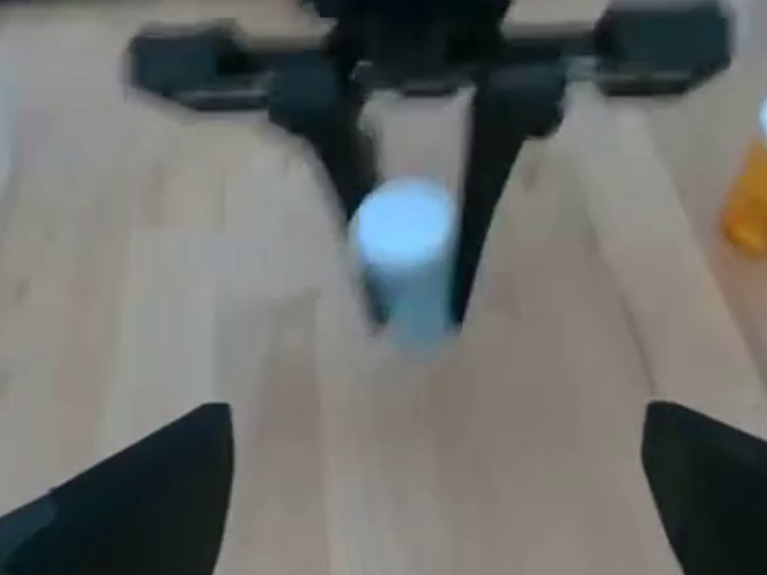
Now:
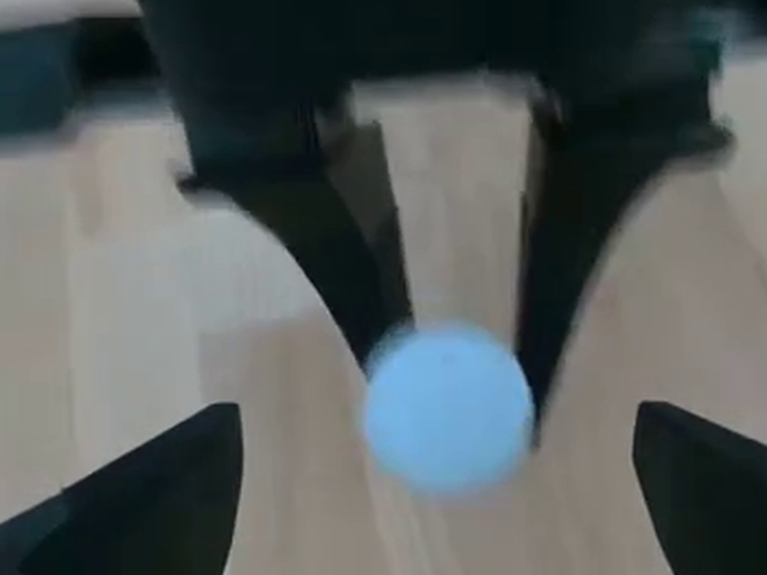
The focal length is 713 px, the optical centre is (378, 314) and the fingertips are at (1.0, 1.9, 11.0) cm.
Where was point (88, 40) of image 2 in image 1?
[223, 52]
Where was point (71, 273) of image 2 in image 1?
[133, 253]
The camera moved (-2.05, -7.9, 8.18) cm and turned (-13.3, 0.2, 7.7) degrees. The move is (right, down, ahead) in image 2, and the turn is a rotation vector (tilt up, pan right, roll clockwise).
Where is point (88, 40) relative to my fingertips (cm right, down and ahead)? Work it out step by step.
Same point in image 1: (223, 52)
Lens distortion: small
Corrected for the turn = (223, 52) rotated by (13.3, -0.2, -7.7) degrees = (152, -129)
Parallax in y = -129 − 40 = -169 px
Pixels from centre = -129 − 314 = -443 px
Depth = (focal length × move down − pixels from centre × move ahead) ÷ parallax = (713 × (-7.9) − (-443) × 8.18) ÷ (-169) = (-5632.7 − (-3623.74)) ÷ (-169) = -2008.96 ÷ (-169) = 11.9 cm
Right of the camera = (x − centre x) × depth ÷ focal length = (88 − 378) × 11.9 ÷ 713 = -4.8 cm
Down from the camera = (y − centre y) × depth ÷ focal length = (40 − 314) × 11.9 ÷ 713 = -4.6 cm
Offset = (right, down, depth) − fingertips = (-4.8, -4.6, 11.9) − (1.0, 1.9, 11.0) = (-5.8, -6.5, 0.9) cm
Is that point where the fingertips would close? no
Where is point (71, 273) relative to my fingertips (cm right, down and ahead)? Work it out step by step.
Same point in image 1: (133, 253)
Lens distortion: small
Corrected for the turn = (133, 253) rotated by (13.3, -0.2, -7.7) degrees = (102, 116)
Parallax in y = 116 − 273 = -157 px
Pixels from centre = 116 − 314 = -198 px
Depth = (focal length × move down − pixels from centre × move ahead) ÷ parallax = (713 × (-7.9) − (-198) × 8.18) ÷ (-157) = (-5632.7 − (-1619.64)) ÷ (-157) = -4013.06 ÷ (-157) = 25.6 cm
Right of the camera = (x − centre x) × depth ÷ focal length = (71 − 378) × 25.6 ÷ 713 = -11.0 cm
Down from the camera = (y − centre y) × depth ÷ focal length = (273 − 314) × 25.6 ÷ 713 = -1.5 cm
Offset = (right, down, depth) − fingertips = (-11.0, -1.5, 25.6) − (1.0, 1.9, 11.0) = (-12.0, -3.4, 14.6) cm
Is that point where the fingertips would close? no
